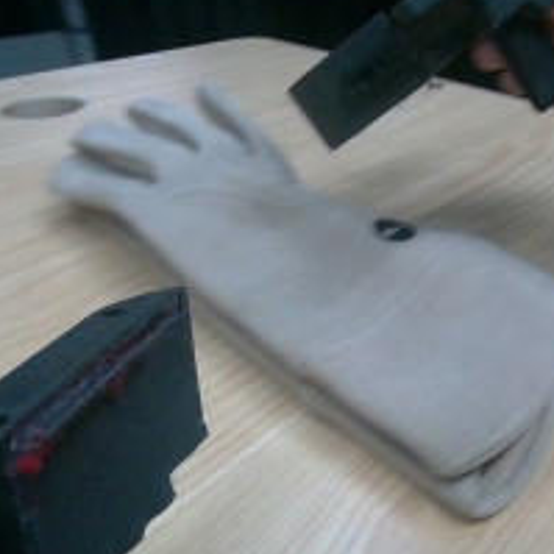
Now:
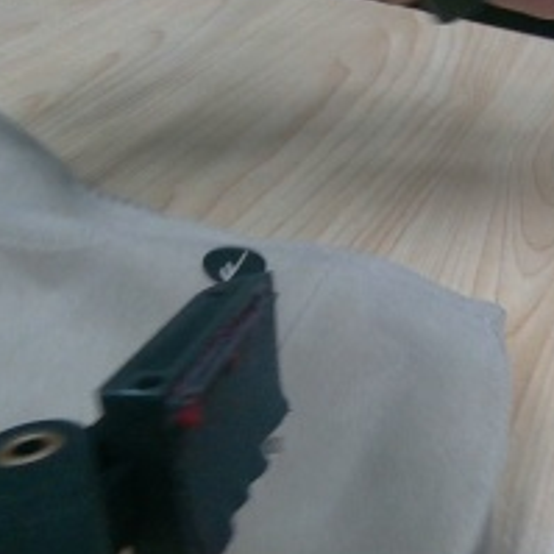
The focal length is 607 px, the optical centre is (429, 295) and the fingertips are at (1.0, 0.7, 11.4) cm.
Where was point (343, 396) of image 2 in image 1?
[451, 319]
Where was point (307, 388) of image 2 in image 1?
[425, 309]
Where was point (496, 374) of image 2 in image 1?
out of view
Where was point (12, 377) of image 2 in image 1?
[234, 278]
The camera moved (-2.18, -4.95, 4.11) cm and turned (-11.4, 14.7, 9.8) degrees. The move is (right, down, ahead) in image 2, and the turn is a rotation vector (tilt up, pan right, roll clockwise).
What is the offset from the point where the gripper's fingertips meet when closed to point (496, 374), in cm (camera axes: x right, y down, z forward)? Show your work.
Match in image 1: out of view, so can't triangulate
Depth by eye ≈ 16.4 cm
Right of the camera = (x − centre x) × depth ÷ focal length = (496 − 429) × 16.4 ÷ 607 = 1.8 cm
Down from the camera = (y − centre y) × depth ÷ focal length = (374 − 295) × 16.4 ÷ 607 = 2.1 cm
From the fingertips = (right, down, depth) − fingertips = (1.8, 2.1, 16.4) − (1.0, 0.7, 11.4) = (0.8, 1.4, 5.0) cm
Between the fingers? no
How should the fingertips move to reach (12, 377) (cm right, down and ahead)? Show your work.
Match in image 1: (234, 278)
Lens distortion: small
With the camera's turn undone = (234, 278) rotated by (11.4, -14.7, -9.8) degrees = (24, 198)
Parallax in y = 198 − 377 = -179 px
Pixels from centre = 198 − 295 = -97 px
Depth = (focal length × move down − pixels from centre × move ahead) ÷ parallax = (607 × (-4.95) − (-97) × 4.11) ÷ (-179) = (-3004.65 − (-398.67)) ÷ (-179) = -2605.98 ÷ (-179) = 14.6 cm
Right of the camera = (x − centre x) × depth ÷ focal length = (12 − 429) × 14.6 ÷ 607 = -10.0 cm
Down from the camera = (y − centre y) × depth ÷ focal length = (377 − 295) × 14.6 ÷ 607 = 2.0 cm
From the fingertips = (right, down, depth) − fingertips = (-10.0, 2.0, 14.6) − (1.0, 0.7, 11.4) = (-11.0, 1.3, 3.2) cm
Between the fingers? no
